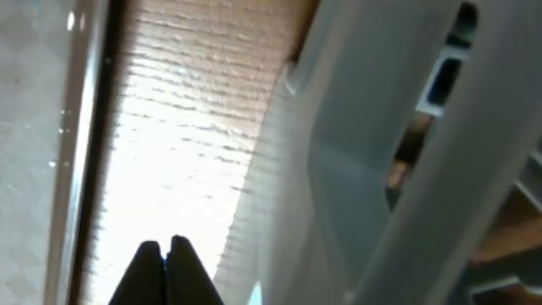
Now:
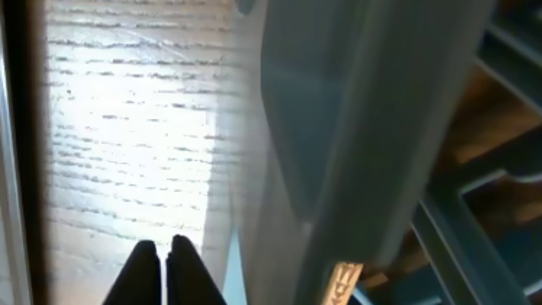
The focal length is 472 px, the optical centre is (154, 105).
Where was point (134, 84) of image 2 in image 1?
[197, 163]
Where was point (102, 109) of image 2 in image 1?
[163, 179]
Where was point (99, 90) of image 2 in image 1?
[164, 162]
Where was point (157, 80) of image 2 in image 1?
[219, 162]
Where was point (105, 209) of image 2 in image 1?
hidden
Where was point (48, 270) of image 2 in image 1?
out of view
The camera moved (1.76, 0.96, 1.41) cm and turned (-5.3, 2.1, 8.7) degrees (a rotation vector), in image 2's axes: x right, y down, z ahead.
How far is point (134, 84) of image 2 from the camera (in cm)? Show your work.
Match in image 1: (197, 163)
Lens distortion: small
With the camera's turn undone = (197, 163) rotated by (5.3, -2.1, -8.7) degrees = (184, 113)
Shift in x = 184 - 134 = 50 px
Pixels from centre = 184 - 154 = 30 px
Depth = (focal length * move right - pixels from centre * move ahead) / shift = (472 * 1.76 - 30 * 1.41) / 50 = (830.72 - 42.3) / 50 = 788.42 / 50 = 15.8 cm
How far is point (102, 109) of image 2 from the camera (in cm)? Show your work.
Match in image 1: (163, 179)
Lens distortion: small
With the camera's turn undone = (163, 179) rotated by (5.3, -2.1, -8.7) degrees = (153, 134)
Shift in x = 153 - 102 = 51 px
Pixels from centre = 153 - 154 = -1 px
Depth = (focal length * move right - pixels from centre * move ahead) / shift = (472 * 1.76 - (-1) * 1.41) / 51 = (830.72 - (-1.41)) / 51 = 832.13 / 51 = 16.3 cm
